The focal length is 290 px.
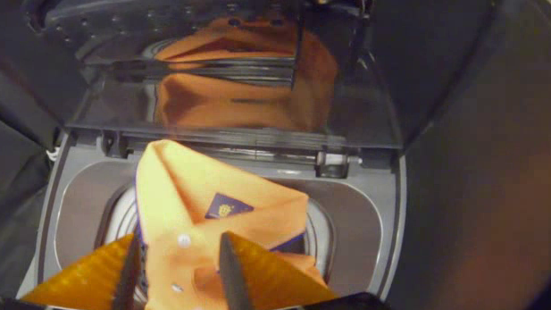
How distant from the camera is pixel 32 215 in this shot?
0.994m

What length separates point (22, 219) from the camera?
944 mm

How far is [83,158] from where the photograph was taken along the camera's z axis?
26.2cm

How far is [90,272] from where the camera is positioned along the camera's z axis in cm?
9.0

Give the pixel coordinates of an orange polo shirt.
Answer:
[199,205]

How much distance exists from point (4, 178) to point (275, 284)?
123.8 centimetres

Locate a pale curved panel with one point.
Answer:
(498, 182)

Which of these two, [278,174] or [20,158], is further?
[20,158]

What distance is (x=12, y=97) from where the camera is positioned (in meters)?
0.609

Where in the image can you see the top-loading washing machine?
(79, 209)

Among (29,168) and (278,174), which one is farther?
(29,168)

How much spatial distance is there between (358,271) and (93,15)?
284mm

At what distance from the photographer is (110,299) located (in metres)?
0.075

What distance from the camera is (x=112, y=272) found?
0.095 metres

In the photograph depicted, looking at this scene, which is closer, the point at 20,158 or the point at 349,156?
the point at 349,156

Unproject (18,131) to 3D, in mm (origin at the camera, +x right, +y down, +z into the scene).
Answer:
(-911, -70, 727)

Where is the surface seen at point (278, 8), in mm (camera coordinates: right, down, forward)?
(6, -75, 115)

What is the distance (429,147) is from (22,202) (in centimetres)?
144.3

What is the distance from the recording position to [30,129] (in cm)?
76.9

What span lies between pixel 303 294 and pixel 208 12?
14.2 cm
